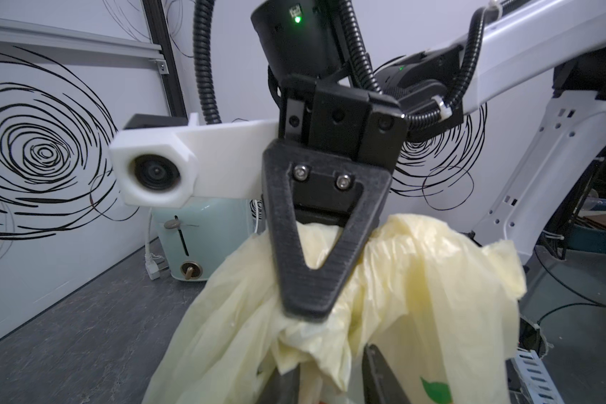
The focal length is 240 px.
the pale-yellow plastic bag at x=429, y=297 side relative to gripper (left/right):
Right.
